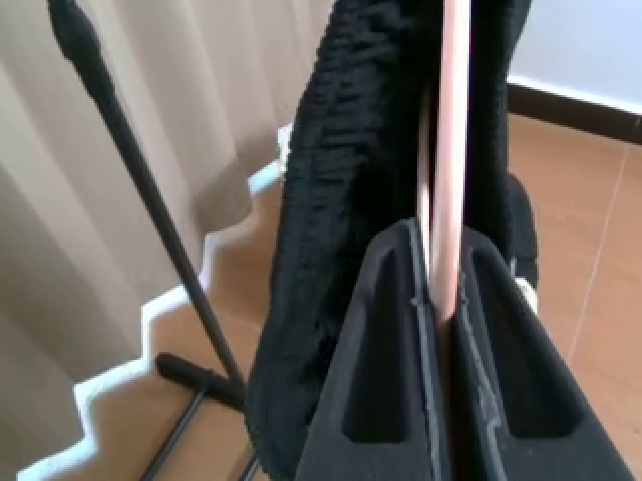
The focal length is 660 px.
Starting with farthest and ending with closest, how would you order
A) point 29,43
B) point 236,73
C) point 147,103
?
1. point 236,73
2. point 147,103
3. point 29,43

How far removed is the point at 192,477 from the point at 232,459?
0.074 metres

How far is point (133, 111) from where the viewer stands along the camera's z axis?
3.582 ft

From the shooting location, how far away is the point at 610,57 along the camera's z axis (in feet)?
4.547

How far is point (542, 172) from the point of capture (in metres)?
1.473

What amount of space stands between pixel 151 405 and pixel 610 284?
0.923 metres

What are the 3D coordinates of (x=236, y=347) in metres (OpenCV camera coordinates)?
(-0.165, 0.214, 1.320)

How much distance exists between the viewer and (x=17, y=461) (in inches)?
44.88

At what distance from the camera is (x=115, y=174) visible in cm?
113.6

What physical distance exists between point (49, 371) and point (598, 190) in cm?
116.1

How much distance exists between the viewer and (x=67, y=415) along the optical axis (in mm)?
1179

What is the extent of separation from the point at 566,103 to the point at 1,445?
1.337 meters

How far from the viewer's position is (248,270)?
1.443 m

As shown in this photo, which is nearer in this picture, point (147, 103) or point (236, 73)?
point (147, 103)

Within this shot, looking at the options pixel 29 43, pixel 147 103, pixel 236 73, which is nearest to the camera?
pixel 29 43

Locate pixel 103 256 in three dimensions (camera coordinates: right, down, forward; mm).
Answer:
(-376, 30, 1185)

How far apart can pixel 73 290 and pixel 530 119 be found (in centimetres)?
110.3

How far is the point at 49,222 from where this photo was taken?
0.985 m

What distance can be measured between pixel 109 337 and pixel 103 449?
20.8cm

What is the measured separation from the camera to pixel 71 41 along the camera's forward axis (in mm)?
625

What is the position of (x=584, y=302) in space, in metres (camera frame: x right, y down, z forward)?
(0.519, 0.123, 1.244)

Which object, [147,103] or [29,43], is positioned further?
[147,103]

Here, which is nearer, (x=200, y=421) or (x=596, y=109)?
(x=200, y=421)
